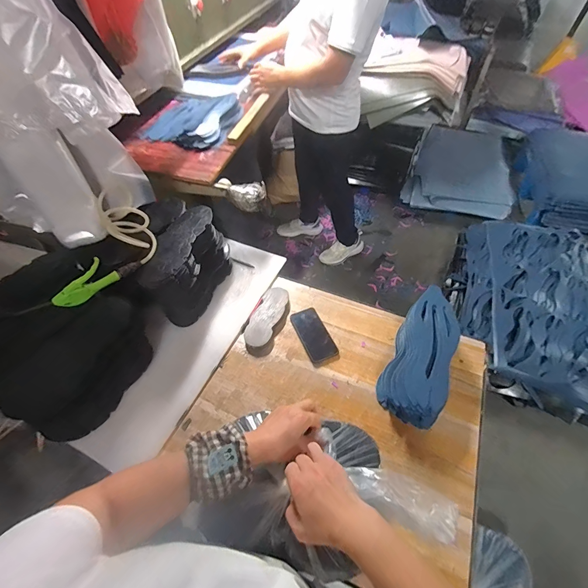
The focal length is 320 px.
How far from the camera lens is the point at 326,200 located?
2.137m

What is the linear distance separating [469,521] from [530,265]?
140.2 centimetres

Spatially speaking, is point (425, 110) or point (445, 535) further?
point (425, 110)

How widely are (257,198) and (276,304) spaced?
0.329 meters

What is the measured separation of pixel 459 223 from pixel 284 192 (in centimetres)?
117.1

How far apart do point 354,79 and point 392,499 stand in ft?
4.486

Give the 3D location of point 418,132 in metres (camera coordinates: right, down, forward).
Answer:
(0.779, -1.008, 2.023)

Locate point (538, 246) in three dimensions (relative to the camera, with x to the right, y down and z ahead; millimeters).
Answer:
(1260, -247, 1669)

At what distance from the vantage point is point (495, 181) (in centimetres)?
234.1

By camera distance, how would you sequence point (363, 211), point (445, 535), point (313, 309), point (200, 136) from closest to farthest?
point (445, 535) < point (313, 309) < point (200, 136) < point (363, 211)

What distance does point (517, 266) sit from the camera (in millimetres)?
1594

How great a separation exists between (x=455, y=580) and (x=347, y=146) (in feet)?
6.413

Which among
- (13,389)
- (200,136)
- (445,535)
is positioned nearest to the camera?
(445,535)

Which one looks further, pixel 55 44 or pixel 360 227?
pixel 360 227

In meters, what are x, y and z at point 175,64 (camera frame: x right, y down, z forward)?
(-0.324, -0.629, 0.888)

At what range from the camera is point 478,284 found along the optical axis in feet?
5.026

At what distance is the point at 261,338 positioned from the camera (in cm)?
86.0

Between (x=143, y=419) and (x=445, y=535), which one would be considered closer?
(x=445, y=535)

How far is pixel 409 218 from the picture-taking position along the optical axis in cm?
230.5

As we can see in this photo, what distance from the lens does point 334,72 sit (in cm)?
116.9

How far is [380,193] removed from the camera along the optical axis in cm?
232.5

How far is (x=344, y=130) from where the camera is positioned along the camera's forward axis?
1.422 m

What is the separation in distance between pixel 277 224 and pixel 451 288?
1186 mm
